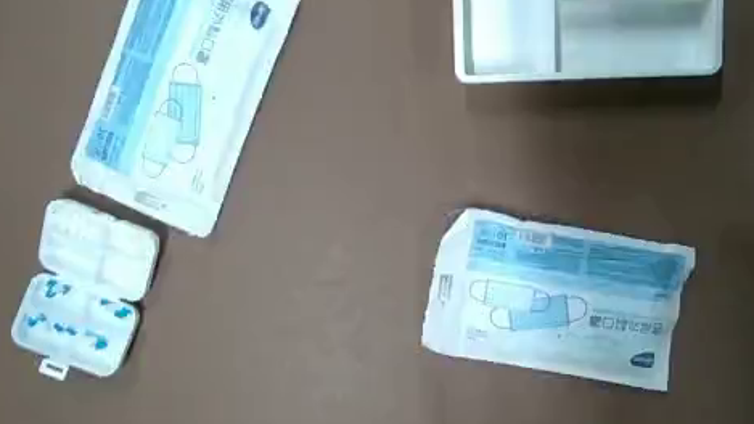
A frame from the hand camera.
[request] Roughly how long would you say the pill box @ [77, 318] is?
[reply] about 174 mm
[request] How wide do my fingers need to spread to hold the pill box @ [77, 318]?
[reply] about 110 mm
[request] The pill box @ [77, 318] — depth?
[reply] about 612 mm
